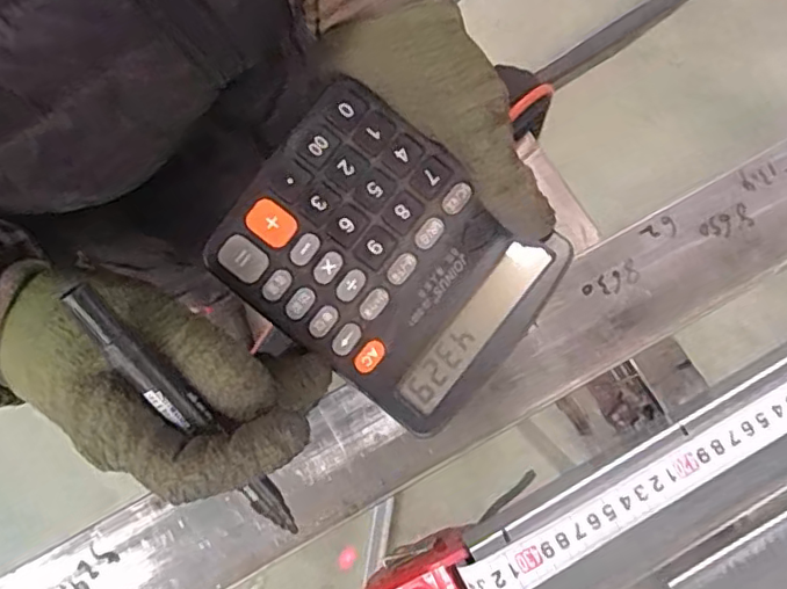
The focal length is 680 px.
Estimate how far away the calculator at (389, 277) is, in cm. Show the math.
Edges: (264, 161), (512, 351)
Real size ≈ 15.0 cm
Apparent size = √((512 - 264)² + (351 - 161)²) = 312 px
Depth = focal length × real size / apparent size = 680 × 15.0 / 312 = 32.7 cm
